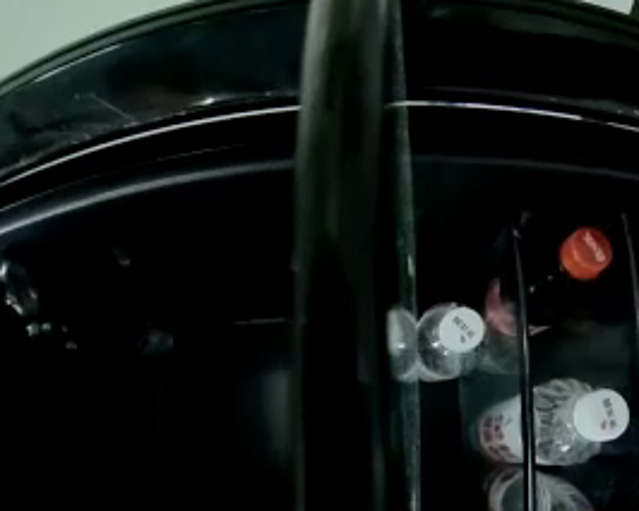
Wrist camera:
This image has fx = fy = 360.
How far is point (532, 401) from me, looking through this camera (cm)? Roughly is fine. Roughly 17 centimeters.
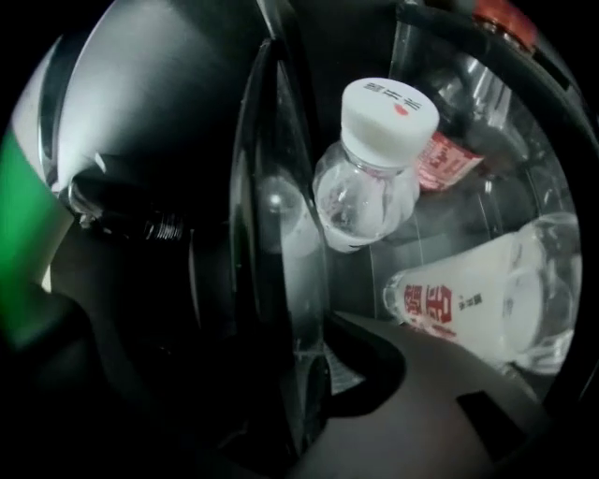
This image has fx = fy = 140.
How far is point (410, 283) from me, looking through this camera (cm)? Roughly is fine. Roughly 10 centimeters.
